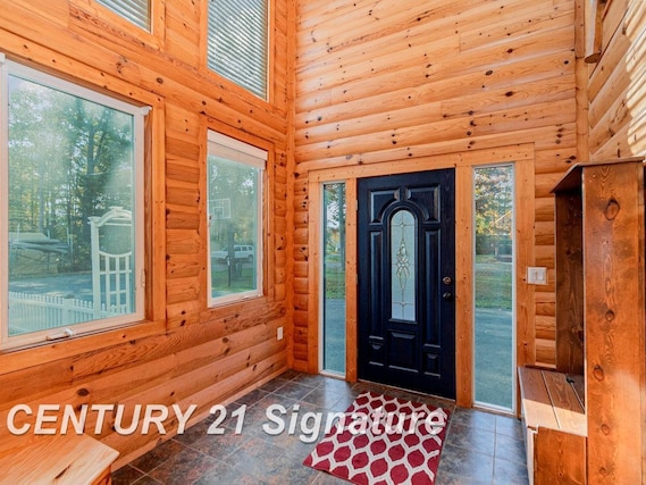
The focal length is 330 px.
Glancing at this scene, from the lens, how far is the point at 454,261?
9.44ft

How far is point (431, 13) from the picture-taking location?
298cm

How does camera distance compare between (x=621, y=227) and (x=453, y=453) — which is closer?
(x=621, y=227)

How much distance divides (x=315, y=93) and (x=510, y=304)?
278 centimetres

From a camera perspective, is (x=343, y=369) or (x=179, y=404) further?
(x=343, y=369)

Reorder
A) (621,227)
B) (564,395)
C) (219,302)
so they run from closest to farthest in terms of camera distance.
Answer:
(621,227), (564,395), (219,302)

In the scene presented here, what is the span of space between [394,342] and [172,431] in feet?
6.50

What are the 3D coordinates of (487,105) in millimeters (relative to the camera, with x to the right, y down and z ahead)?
(1360, -1138, 2759)

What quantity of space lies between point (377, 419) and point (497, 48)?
3142 millimetres

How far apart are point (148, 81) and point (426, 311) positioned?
2.85 m

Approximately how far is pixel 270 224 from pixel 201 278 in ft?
3.32

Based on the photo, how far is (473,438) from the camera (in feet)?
7.72

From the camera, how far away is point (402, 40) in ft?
10.2

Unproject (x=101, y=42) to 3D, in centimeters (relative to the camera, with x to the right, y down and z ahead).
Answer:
(-134, -121, 197)

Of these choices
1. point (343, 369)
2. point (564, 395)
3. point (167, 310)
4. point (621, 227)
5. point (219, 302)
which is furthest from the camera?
point (343, 369)

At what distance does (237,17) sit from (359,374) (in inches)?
142

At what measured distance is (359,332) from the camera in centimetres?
333

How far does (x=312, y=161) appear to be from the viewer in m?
3.54

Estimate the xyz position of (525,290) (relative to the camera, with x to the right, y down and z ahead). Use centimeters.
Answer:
(158, 37, 261)

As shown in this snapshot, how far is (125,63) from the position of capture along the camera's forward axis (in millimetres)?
2096

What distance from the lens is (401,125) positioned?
10.2 ft

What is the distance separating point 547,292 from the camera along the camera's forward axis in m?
2.56
